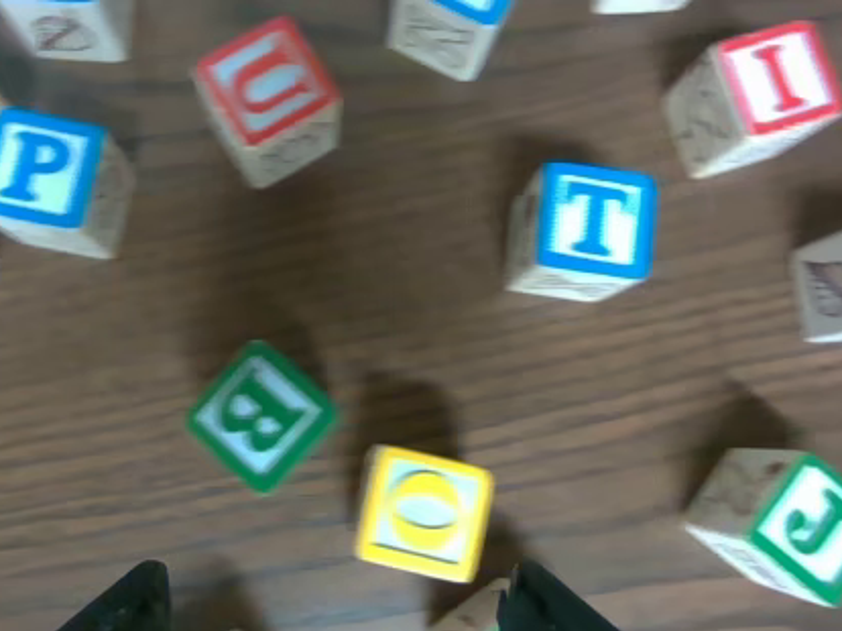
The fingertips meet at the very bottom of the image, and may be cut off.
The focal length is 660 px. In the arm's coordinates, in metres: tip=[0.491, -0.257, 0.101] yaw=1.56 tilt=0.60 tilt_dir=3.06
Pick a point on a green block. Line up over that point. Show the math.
Green block: at (261, 418)
Where the gripper would land: (311, 529)
Offset right in the picture ~ -0.014 m
Offset up in the picture ~ 0.031 m
Picture right, in the arm's axes = (cos(yaw), sin(yaw)) = (cos(1.56), sin(1.56)) = (0.011, 1.000)
Picture up, in the arm's axes = (-sin(yaw), cos(yaw)) = (-1.000, 0.011)
Move = offset right * picture right + offset up * picture up = -0.014 * (0.011, 1.000) + 0.031 * (-1.000, 0.011) = (-0.031, -0.014) m
New position = tip + move = (0.491, -0.257) + (-0.031, -0.014) = (0.460, -0.271) m
Length of the move = sqrt((-0.031)**2 + (-0.014)**2) = 0.034 m
Lined up before moving (within 0.02 m)? 0.034 >= 0.02, so no
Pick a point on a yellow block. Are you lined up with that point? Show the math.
Yellow block: at (430, 546)
Where the gripper would land: (311, 529)
Offset right in the picture ~ 0.029 m
Offset up in the picture ~ -0.001 m
Picture right, in the arm's axes = (cos(yaw), sin(yaw)) = (cos(1.56), sin(1.56)) = (0.011, 1.000)
Picture up, in the arm's axes = (-sin(yaw), cos(yaw)) = (-1.000, 0.011)
Move = offset right * picture right + offset up * picture up = 0.029 * (0.011, 1.000) + (-0.001) * (-1.000, 0.011) = (0.001, 0.029) m
New position = tip + move = (0.491, -0.257) + (0.001, 0.029) = (0.492, -0.228) m
Length of the move = sqrt(0.001**2 + 0.029**2) = 0.029 m
Lined up (within 0.02 m)? 0.029 >= 0.02, so no
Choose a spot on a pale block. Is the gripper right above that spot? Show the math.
Pale block: at (442, 33)
Where the gripper would land: (311, 529)
Offset right in the picture ~ 0.035 m
Offset up in the picture ~ 0.145 m
Picture right, in the arm's axes = (cos(yaw), sin(yaw)) = (cos(1.56), sin(1.56)) = (0.011, 1.000)
Picture up, in the arm's axes = (-sin(yaw), cos(yaw)) = (-1.000, 0.011)
Move = offset right * picture right + offset up * picture up = 0.035 * (0.011, 1.000) + 0.145 * (-1.000, 0.011) = (-0.145, 0.037) m
New position = tip + move = (0.491, -0.257) + (-0.145, 0.037) = (0.346, -0.220) m
Length of the move = sqrt((-0.145)**2 + 0.037**2) = 0.150 m
Lined up (within 0.02 m)? 0.150 >= 0.02, so no
